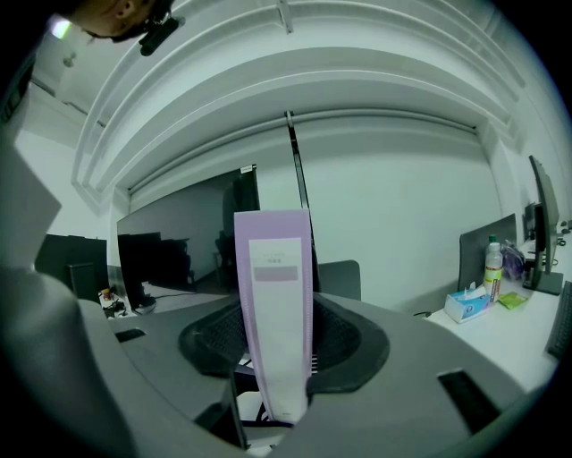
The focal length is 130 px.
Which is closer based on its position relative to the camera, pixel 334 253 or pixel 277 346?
pixel 277 346

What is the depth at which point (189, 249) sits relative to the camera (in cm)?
22.7

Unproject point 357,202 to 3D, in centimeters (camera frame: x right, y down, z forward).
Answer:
(33.9, -11.1, 57.6)

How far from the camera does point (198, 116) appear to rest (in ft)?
1.824

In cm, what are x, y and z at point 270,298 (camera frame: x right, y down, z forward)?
(-0.9, 4.3, 7.4)

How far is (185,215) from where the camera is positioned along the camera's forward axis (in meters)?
0.233

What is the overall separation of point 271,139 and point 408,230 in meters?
0.868

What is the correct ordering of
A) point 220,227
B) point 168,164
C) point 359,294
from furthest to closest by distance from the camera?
point 168,164, point 359,294, point 220,227

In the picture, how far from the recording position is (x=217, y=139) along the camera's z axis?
28.29 inches

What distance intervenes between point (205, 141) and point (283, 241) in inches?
40.58

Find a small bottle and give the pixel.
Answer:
(492, 263)

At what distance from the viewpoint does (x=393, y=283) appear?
20.23 inches

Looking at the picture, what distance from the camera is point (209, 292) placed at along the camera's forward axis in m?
0.215

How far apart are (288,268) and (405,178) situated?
2.670ft

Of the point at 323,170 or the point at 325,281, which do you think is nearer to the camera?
the point at 325,281

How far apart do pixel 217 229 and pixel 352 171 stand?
0.641 meters

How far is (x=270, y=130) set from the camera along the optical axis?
692 millimetres

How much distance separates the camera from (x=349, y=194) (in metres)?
0.586
